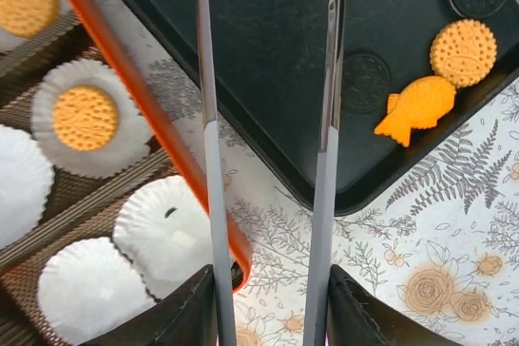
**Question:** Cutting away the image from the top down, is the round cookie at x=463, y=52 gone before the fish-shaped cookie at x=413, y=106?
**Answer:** yes

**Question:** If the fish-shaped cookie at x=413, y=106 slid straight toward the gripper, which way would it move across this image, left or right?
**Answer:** left

